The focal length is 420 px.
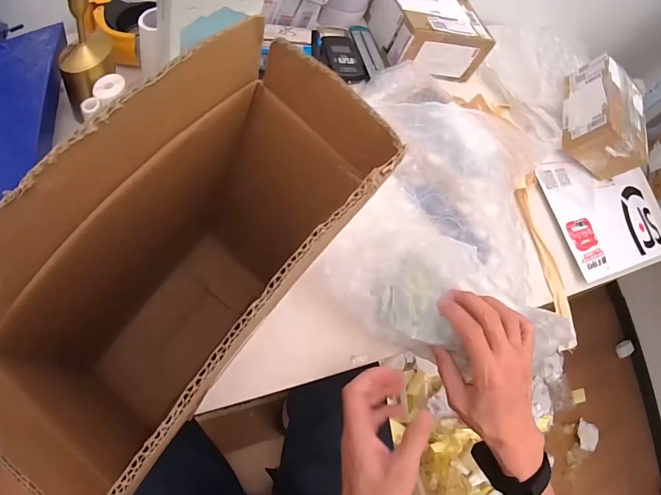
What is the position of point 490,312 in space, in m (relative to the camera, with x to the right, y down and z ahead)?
(0.155, 0.062, 0.384)

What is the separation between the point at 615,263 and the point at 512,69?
40.4 centimetres

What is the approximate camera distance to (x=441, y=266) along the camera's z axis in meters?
0.425

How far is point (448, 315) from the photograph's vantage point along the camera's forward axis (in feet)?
1.256

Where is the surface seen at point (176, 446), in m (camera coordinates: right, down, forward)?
(-0.251, 0.300, 0.576)

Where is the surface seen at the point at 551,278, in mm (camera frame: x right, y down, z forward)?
(318, 39, 549)

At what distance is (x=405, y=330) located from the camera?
37.6 centimetres

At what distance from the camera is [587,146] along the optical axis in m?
0.569

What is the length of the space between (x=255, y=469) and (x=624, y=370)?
5.058ft

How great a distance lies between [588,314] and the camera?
146.1 centimetres

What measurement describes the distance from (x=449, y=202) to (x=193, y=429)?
52.9cm

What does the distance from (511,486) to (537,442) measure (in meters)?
0.059

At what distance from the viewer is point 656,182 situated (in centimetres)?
82.2

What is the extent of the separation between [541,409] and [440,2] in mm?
1105

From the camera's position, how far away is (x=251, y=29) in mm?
182

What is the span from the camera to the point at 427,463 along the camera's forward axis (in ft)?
3.448

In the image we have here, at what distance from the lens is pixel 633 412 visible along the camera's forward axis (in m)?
1.267

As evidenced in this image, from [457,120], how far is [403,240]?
0.681 ft
